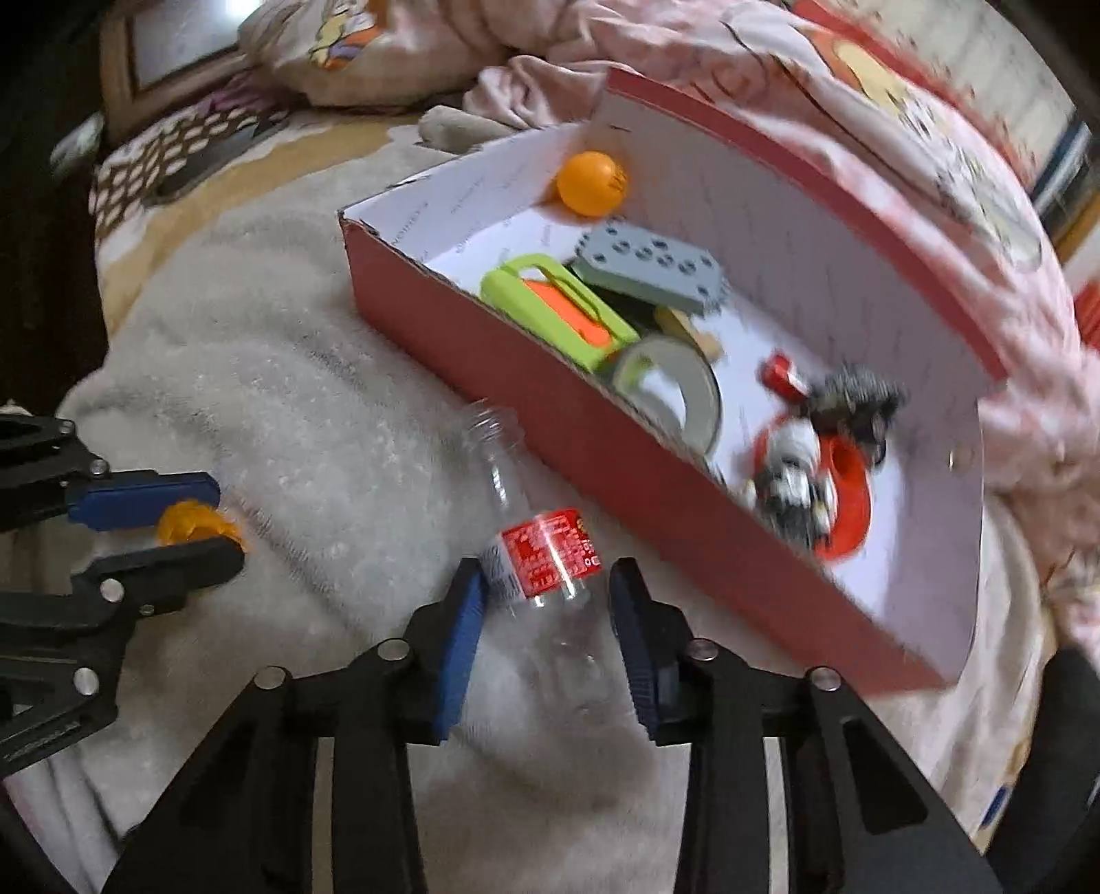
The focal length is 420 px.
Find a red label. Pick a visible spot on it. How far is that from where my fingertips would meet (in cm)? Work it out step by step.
Where the fingertips would meet: at (555, 578), depth ≈ 12.9 cm
Red label: at (542, 563), depth ≈ 10.3 cm
Forward = object depth − fingertip depth = 10.3 − 12.9 = -2.6 cm
Right of the fingertips ≈ -0.3 cm
Down from the fingertips ≈ -1.1 cm
Total distance = √(forward² + right² + down²) = √((-2.6)² + (-0.3)² + (-1.1)²) = 2.8 cm
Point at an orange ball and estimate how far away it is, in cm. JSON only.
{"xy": [589, 183], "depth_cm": 18.9}
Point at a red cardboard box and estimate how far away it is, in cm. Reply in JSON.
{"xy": [522, 385], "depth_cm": 11.7}
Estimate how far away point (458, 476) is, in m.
0.137
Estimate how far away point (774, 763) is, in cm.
10.4
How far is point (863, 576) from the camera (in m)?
0.149
